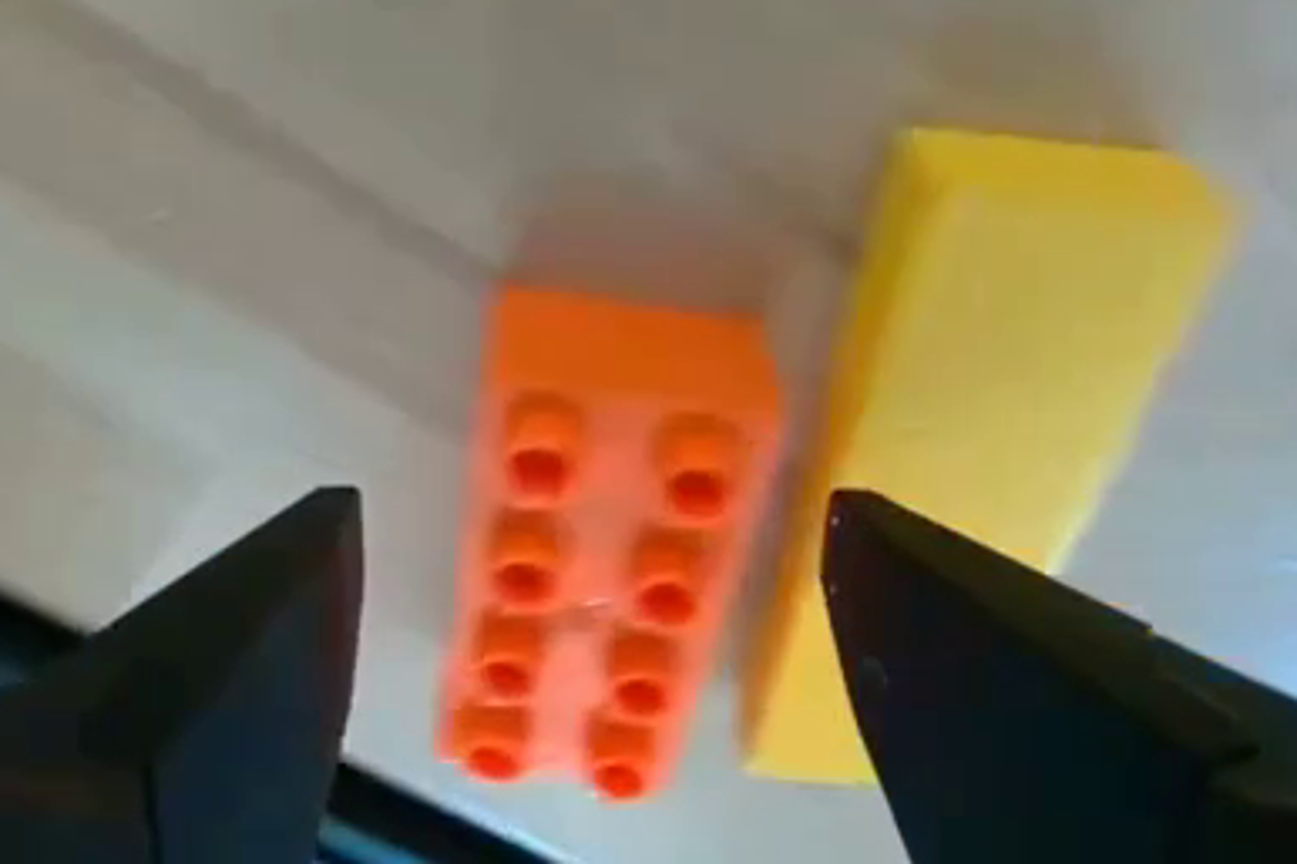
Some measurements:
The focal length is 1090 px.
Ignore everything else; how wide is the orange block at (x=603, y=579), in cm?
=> The orange block at (x=603, y=579): about 2.9 centimetres.
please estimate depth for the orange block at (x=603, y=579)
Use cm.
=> Roughly 11.4 centimetres.
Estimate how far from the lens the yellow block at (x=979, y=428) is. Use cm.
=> Looks like 10.7 centimetres.
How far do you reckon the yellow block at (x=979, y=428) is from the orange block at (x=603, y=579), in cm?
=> I'd say 4.1 centimetres.
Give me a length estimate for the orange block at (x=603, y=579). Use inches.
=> Around 2.2 inches long.
